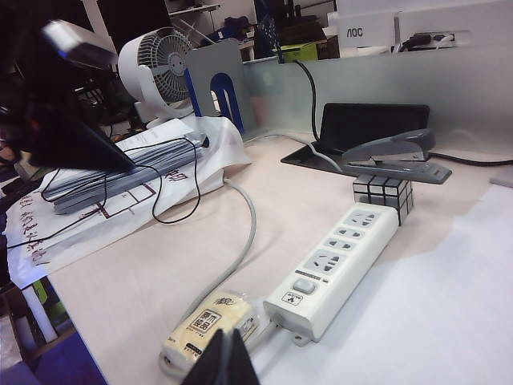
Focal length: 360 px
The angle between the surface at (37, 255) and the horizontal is 16 degrees.
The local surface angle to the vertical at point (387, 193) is 11 degrees.
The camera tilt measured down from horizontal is 25 degrees.
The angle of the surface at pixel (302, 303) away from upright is 89 degrees.
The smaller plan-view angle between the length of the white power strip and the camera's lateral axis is 48 degrees.
